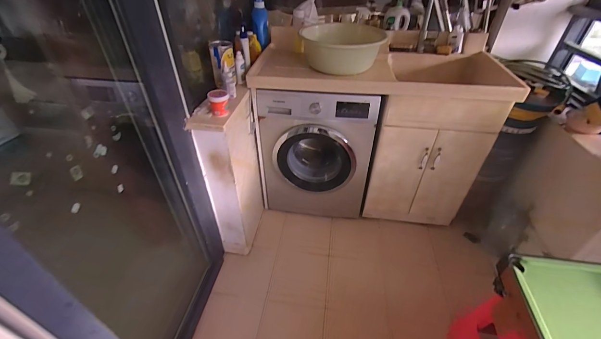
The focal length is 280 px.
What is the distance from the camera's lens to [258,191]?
1.622m

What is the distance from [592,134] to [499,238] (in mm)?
617

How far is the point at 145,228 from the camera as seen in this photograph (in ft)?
4.295

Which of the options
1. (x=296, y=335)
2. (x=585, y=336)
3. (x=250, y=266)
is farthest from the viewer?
(x=250, y=266)

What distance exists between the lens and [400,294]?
162.2cm

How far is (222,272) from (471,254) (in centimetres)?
136.5

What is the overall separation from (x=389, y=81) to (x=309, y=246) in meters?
0.968

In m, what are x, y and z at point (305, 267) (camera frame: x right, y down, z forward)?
(0.027, 0.525, 1.488)

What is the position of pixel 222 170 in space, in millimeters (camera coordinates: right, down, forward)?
(-337, 3, 1200)

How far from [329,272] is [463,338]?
24.37 inches

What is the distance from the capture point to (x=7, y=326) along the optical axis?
1.950 ft

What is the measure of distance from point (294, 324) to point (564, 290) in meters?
0.968

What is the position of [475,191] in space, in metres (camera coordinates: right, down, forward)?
(0.994, 0.127, 1.579)

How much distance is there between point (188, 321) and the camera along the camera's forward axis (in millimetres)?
1187

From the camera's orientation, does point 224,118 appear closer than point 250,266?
Yes

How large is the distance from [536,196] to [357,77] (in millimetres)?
1050

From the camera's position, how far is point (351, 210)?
1674 mm

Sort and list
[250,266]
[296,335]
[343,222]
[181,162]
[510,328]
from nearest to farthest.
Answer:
[510,328] < [181,162] < [296,335] < [250,266] < [343,222]

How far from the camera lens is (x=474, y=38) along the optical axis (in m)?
1.414

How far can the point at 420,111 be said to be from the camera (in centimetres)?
122.6

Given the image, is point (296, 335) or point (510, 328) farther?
point (296, 335)

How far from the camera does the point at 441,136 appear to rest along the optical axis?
129.5 cm
